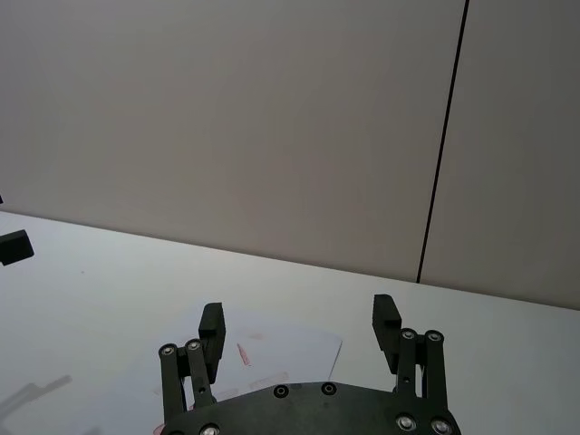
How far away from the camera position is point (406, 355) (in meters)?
0.135

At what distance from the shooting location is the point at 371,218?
0.519m

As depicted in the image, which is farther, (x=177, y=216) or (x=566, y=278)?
(x=177, y=216)

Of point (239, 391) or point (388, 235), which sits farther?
point (388, 235)

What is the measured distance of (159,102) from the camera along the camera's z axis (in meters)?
0.568

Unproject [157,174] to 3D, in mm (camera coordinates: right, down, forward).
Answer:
(-224, -76, 622)

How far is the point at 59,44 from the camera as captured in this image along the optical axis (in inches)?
23.11

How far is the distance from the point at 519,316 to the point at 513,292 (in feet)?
0.143

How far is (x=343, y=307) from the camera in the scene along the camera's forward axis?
47.9cm

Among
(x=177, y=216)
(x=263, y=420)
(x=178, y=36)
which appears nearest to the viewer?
(x=263, y=420)

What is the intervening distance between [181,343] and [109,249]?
29.1 cm

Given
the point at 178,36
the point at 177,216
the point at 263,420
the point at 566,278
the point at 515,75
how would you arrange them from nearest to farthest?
the point at 263,420 < the point at 515,75 < the point at 566,278 < the point at 178,36 < the point at 177,216

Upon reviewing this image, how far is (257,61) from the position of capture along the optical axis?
1.608 feet

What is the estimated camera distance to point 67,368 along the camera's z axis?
1.266 ft

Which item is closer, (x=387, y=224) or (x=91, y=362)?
(x=91, y=362)

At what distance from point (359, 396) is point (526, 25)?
447mm

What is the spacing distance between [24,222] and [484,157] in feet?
2.751

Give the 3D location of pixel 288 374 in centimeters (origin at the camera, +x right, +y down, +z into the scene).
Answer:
(0.3, 16.8, 38.0)

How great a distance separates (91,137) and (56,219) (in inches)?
8.96

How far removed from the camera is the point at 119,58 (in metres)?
0.561

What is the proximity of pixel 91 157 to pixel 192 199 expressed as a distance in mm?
221

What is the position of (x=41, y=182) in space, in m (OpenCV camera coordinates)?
(-0.503, -0.072, 0.728)

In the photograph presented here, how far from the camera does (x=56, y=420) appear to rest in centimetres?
33.3
